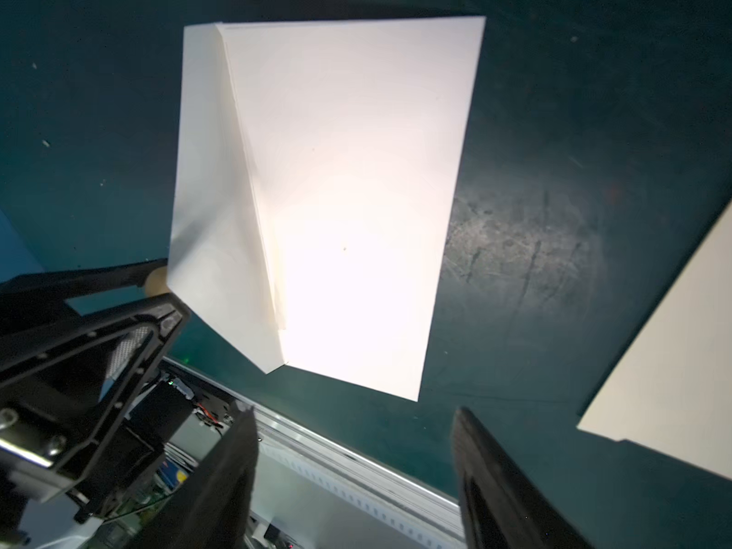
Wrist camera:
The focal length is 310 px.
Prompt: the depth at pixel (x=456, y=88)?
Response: 0.119 meters

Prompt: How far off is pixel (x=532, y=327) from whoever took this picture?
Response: 0.165 meters

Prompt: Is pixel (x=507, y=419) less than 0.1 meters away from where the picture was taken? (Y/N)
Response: N

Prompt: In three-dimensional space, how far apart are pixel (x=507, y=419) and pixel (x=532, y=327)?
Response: 0.077 meters

